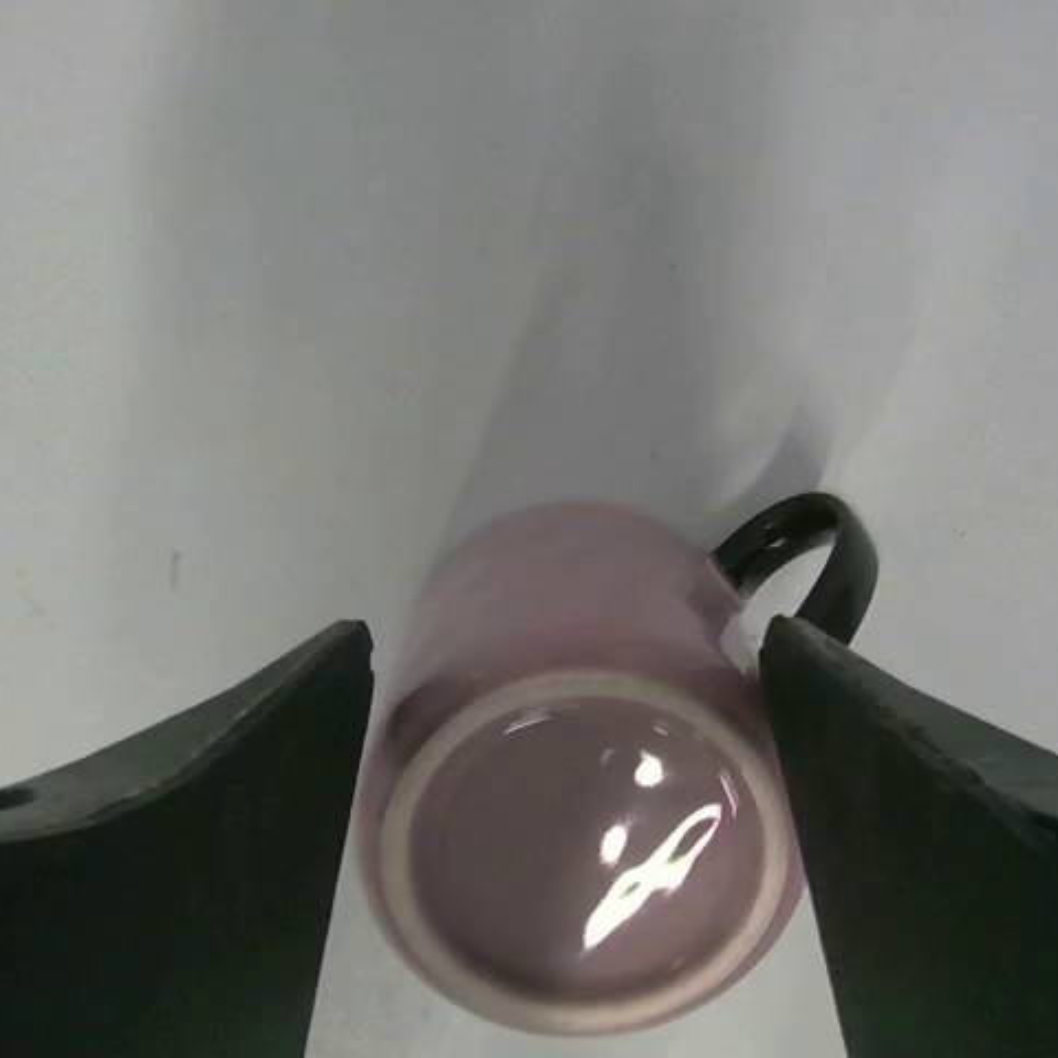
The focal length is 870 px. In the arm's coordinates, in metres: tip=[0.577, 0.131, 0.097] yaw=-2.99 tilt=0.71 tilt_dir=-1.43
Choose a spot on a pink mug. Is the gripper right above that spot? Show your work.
Pink mug: at (578, 847)
Spot straight below the gripper: (565, 631)
Gap right in the picture ~ 0.002 m
Gap up in the picture ~ -0.034 m
Picture right, in the arm's axes = (cos(yaw), sin(yaw)) = (cos(-2.99), sin(-2.99)) = (-0.989, -0.151)
Picture up, in the arm's axes = (-sin(yaw), cos(yaw)) = (0.151, -0.989)
Move = gap right * picture right + gap up * picture up = 0.002 * (-0.989, -0.151) + (-0.034) * (0.151, -0.989) = (-0.007, 0.033) m
Goal = tip + move = (0.577, 0.131) + (-0.007, 0.033) = (0.570, 0.164) m
Distance to move = sqrt((-0.007)**2 + 0.033**2) = 0.034 m
Lined up (within 0.02 m)? 0.034 >= 0.02, so no
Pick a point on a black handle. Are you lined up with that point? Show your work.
Black handle: at (794, 527)
Spot straight below the gripper: (565, 631)
Gap right in the picture ~ 0.057 m
Gap up in the picture ~ 0.007 m
Picture right, in the arm's axes = (cos(yaw), sin(yaw)) = (cos(-2.99), sin(-2.99)) = (-0.989, -0.151)
Picture up, in the arm's axes = (-sin(yaw), cos(yaw)) = (0.151, -0.989)
Move = gap right * picture right + gap up * picture up = 0.057 * (-0.989, -0.151) + 0.007 * (0.151, -0.989) = (-0.055, -0.016) m
Goal = tip + move = (0.577, 0.131) + (-0.055, -0.016) = (0.522, 0.115) m
Distance to move = sqrt((-0.055)**2 + (-0.016)**2) = 0.057 m
Lined up (within 0.02 m)? 0.057 >= 0.02, so no
